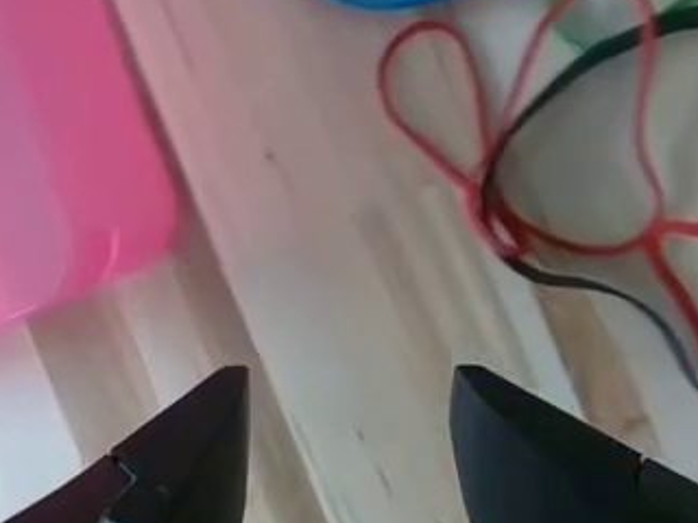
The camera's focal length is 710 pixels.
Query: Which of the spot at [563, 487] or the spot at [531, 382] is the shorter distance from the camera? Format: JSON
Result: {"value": "spot at [563, 487]"}
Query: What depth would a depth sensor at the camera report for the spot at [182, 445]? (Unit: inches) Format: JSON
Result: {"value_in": 2.9}
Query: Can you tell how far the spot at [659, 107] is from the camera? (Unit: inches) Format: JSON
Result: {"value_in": 7.3}
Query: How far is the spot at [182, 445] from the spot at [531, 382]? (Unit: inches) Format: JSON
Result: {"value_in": 5.7}
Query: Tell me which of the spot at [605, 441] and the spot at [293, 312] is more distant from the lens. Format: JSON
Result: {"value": "spot at [293, 312]"}
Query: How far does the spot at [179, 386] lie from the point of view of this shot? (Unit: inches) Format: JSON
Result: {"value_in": 9.4}
